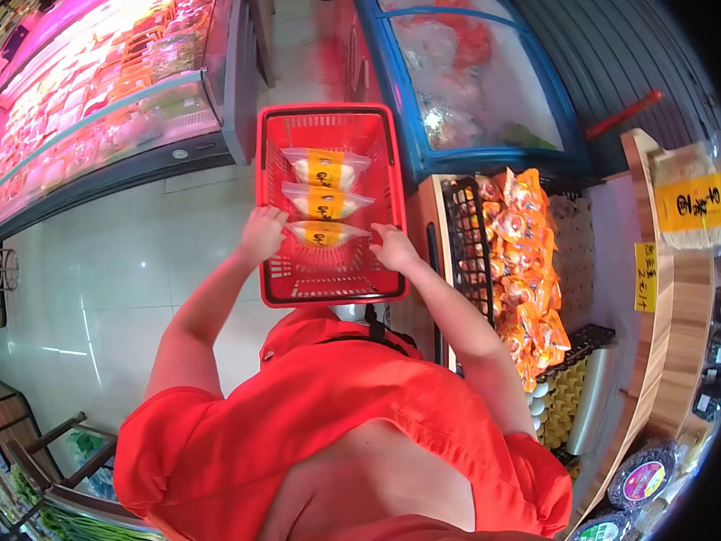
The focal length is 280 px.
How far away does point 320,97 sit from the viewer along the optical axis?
1.184 metres

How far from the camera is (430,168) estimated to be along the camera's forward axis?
23.76 inches

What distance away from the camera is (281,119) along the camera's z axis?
579 mm

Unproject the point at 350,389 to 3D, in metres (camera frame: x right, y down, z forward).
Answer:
(-0.006, 0.099, 0.216)

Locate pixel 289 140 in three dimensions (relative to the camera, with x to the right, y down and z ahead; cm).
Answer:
(-18.2, -34.6, 65.8)

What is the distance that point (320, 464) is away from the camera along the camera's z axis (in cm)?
16.0

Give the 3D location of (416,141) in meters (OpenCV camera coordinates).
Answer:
(0.139, -0.302, 0.598)

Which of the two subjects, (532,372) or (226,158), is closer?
(532,372)

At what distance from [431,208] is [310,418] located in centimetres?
45.0

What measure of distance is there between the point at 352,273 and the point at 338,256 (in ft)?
0.207

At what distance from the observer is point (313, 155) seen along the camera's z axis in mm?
582

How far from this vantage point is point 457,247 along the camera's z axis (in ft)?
1.691

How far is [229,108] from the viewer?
21.93 inches

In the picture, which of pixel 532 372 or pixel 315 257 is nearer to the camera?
pixel 532 372

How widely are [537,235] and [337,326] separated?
1.185ft

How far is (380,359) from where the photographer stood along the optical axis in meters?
0.259

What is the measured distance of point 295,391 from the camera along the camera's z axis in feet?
0.667

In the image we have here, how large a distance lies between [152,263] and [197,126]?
836mm

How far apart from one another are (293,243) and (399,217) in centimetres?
34.4

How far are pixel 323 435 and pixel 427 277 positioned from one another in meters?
0.294
